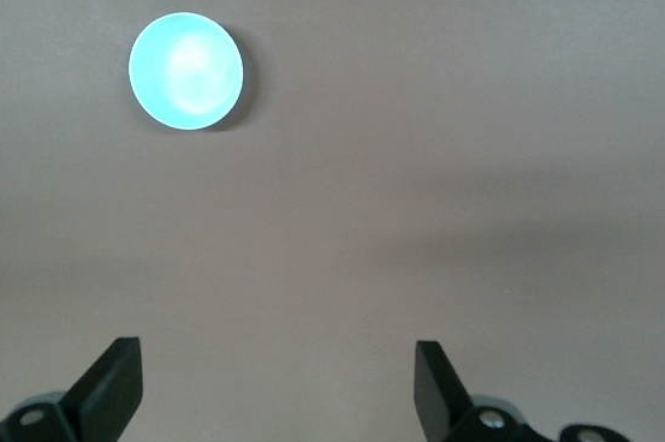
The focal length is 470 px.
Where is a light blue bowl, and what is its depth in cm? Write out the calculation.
Position in the image: (185, 66)
Opposite edges: (144, 29), (228, 112)
Size in pixels = sqrt((228 - 144)**2 + (112 - 29)**2) = 118 px
Physical size ~ 12.2 cm
Depth = focal length * physical size / size in pixels = 470 * 12.2 / 118 = 48.6 cm
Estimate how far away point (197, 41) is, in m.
0.517
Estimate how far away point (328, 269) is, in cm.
57.2
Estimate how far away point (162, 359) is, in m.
0.597
